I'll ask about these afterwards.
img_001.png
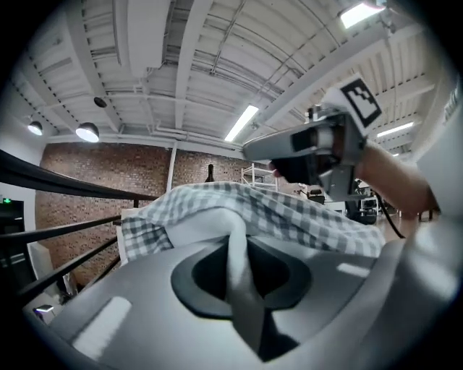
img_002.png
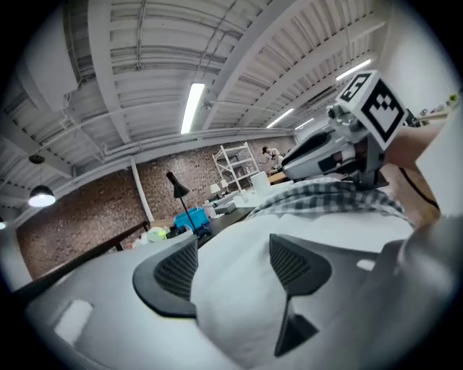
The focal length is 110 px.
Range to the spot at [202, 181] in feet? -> About 9.5 ft from the camera.
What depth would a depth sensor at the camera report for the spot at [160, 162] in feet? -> I'd say 8.0 ft.
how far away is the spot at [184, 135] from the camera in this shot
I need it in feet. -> 8.3 ft from the camera.
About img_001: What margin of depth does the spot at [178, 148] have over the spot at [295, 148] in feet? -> Around 8.9 ft, I think.
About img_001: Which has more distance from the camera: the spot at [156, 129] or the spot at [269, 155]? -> The spot at [156, 129] is more distant.
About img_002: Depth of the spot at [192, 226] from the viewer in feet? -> I'd estimate 2.8 ft.
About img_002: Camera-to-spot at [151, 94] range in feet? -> Approximately 4.3 ft.
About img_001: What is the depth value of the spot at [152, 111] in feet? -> I'd say 6.3 ft.
